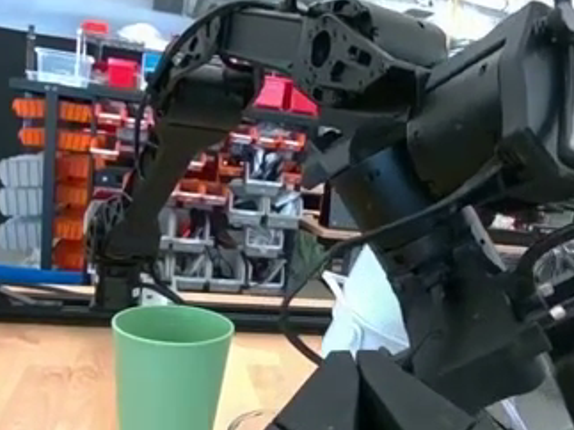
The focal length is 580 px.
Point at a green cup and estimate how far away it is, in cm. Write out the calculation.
Position in the image: (176, 411)
Opposite edges: (118, 398), (217, 398)
Span in the image = 217 - 118 = 99 px
True span: about 6.8 cm
Distance = focal length * true span / span in the image = 580 * 6.8 / 99 = 39.8 cm
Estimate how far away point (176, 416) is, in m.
0.397
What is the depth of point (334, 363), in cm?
9.9
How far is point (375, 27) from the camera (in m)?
0.301
